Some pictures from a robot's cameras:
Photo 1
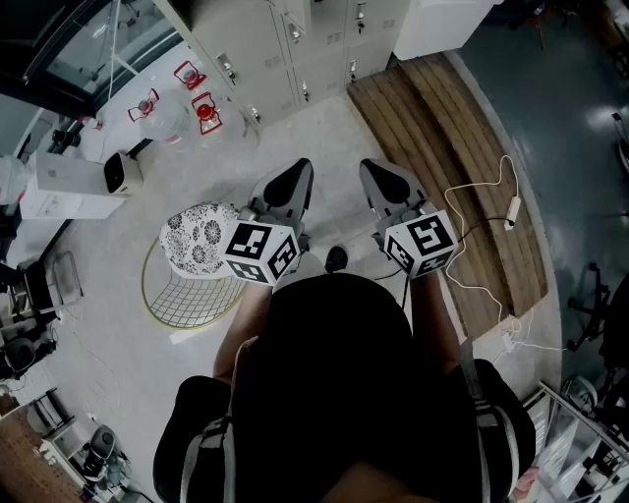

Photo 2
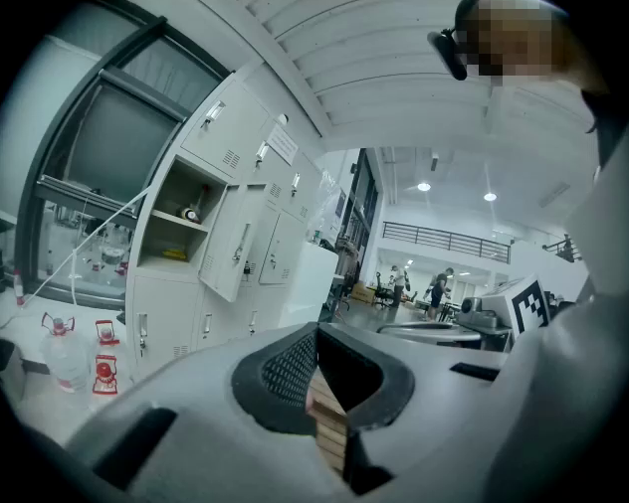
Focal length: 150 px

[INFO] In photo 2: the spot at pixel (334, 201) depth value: 5 ft
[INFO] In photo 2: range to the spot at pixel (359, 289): 15 ft
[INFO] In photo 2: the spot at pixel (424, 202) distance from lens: 17 ft
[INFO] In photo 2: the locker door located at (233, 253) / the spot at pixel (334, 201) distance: 4 ft
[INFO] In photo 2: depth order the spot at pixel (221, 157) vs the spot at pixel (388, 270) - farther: the spot at pixel (388, 270)
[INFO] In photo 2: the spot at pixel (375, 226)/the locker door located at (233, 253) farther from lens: the spot at pixel (375, 226)
